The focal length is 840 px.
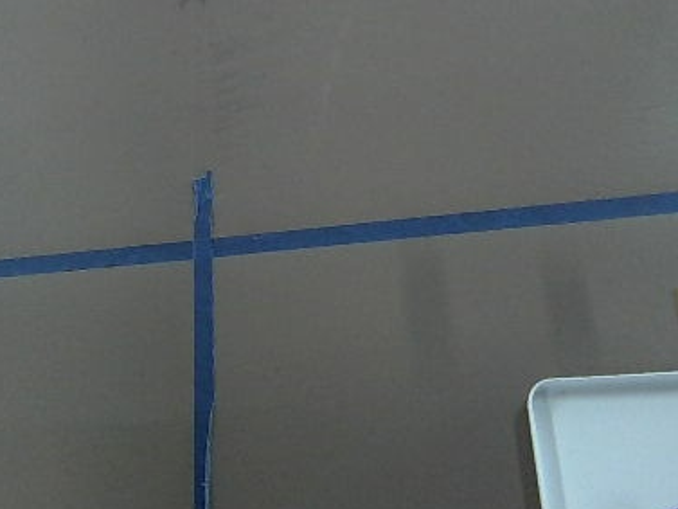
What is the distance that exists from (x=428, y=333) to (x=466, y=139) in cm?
9.8

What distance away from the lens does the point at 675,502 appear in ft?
1.141

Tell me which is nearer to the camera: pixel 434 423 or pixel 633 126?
pixel 434 423

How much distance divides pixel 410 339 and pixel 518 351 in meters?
0.046

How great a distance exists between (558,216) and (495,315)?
0.056 metres

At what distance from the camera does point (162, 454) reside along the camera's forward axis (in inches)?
14.73

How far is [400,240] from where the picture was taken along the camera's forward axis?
39.7cm

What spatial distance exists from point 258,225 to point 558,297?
142 mm

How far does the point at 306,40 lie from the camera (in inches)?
17.37

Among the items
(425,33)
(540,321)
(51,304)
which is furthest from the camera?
(425,33)

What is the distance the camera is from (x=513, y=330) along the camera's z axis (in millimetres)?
378

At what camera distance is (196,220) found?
0.413 metres

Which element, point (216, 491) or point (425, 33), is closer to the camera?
point (216, 491)

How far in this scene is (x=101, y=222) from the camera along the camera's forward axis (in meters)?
0.417

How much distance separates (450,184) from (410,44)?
0.081 metres

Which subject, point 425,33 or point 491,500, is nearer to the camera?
point 491,500

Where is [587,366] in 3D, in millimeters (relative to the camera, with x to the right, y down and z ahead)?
(104, 47, 370)

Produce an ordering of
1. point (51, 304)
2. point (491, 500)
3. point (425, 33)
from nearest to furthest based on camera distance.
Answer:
point (491, 500), point (51, 304), point (425, 33)

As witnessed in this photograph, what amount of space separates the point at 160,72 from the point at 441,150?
156mm

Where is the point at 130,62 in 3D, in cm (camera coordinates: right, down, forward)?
(-11.4, -10.6, 44.9)

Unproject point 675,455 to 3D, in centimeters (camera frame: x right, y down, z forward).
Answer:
(13.4, 8.1, 35.3)

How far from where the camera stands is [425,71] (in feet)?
1.401

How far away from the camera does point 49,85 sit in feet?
1.474
